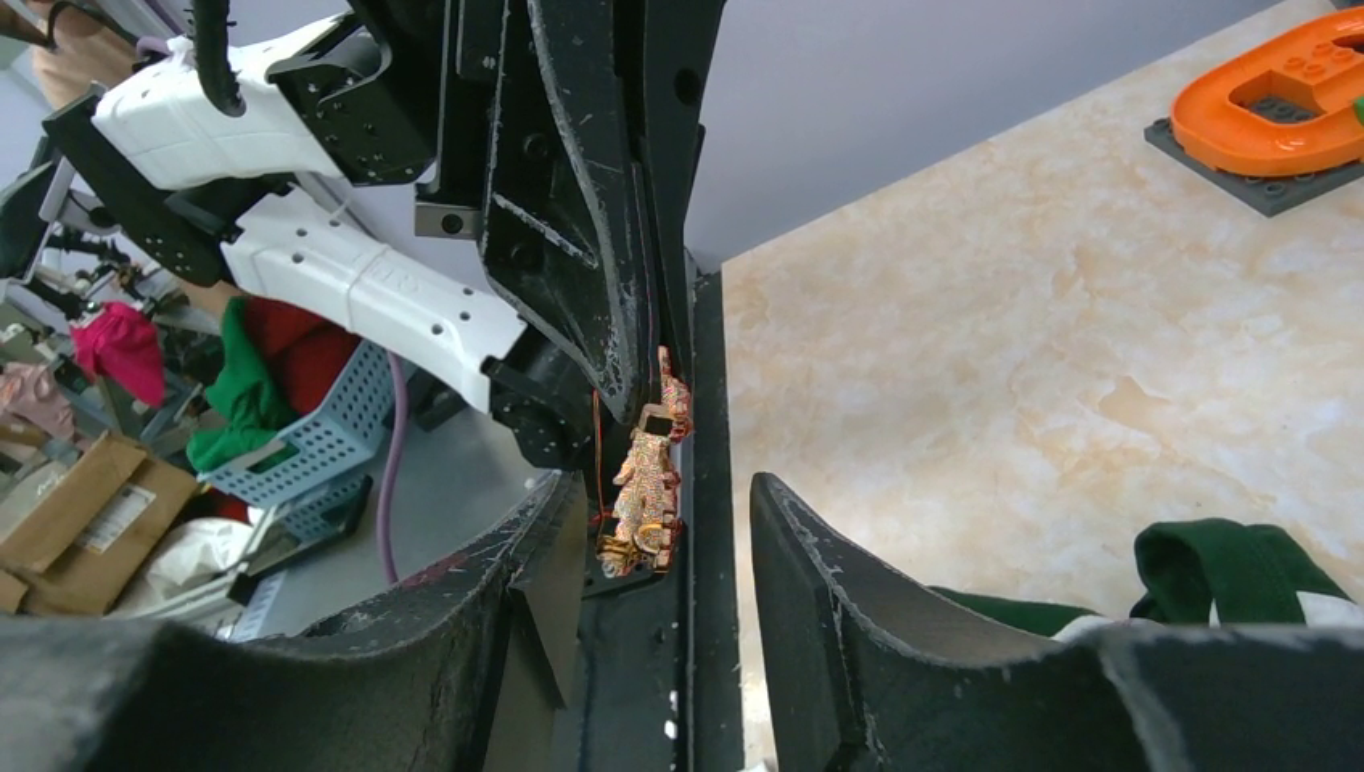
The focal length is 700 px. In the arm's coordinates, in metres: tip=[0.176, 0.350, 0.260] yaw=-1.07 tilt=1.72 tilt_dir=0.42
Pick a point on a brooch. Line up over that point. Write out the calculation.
Brooch: pixel (650, 475)
Spot straight below the gripper: (664, 486)
Offset right in the picture ≈ 0.006 m (as if seen from straight overhead; perspective puts the point's pixel left of the landing spot)
Offset up in the picture ≈ -0.010 m
Picture right, in the arm's axes = (cos(yaw), sin(yaw)) = (cos(-1.07), sin(-1.07)) = (0.480, -0.877)
Picture up, in the arm's axes = (-sin(yaw), cos(yaw)) = (0.877, 0.480)
Move = offset right · picture right + offset up · picture up = 0.006 · (0.480, -0.877) + (-0.010) · (0.877, 0.480) = (-0.006, -0.010) m
Target = tip + move = (0.176, 0.350) + (-0.006, -0.010) = (0.170, 0.340) m
Length of the move = √((-0.006)² + (-0.010)²) = 0.012 m
Lined up to begin with (within 0.02 m)? 0.012 < 0.02, so yes
